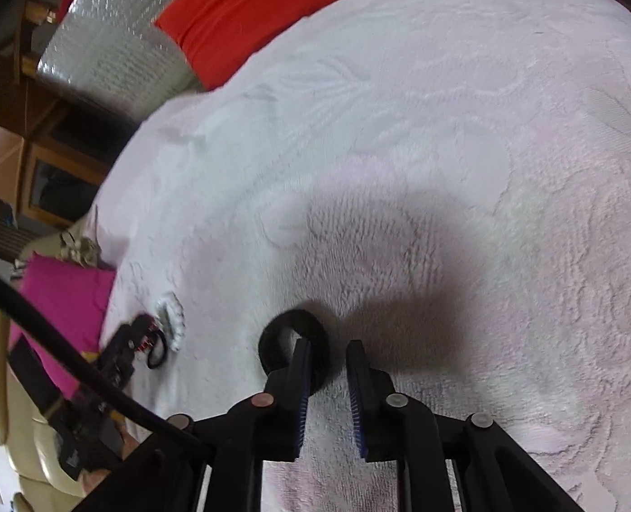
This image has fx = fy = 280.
From where this photo was taken, how far away is the point at <159, 103>?
1) 761 millimeters
2) 363 millimeters
1) 761 millimeters
From where this photo was taken, how far away is the point at <425, 91>?
1) 100 millimeters
2) 68 millimeters
3) 146 millimeters
4) 214 millimeters
3) 146 millimeters
From where this photo was taken, how far away is the point at <495, 338>?
1) 46 millimeters
2) 91 millimeters
2) 91 millimeters
From where this photo was taken, how far away is the point at <471, 267>?
1) 156 millimeters
2) 229 millimeters
3) 106 millimeters
3) 106 millimeters
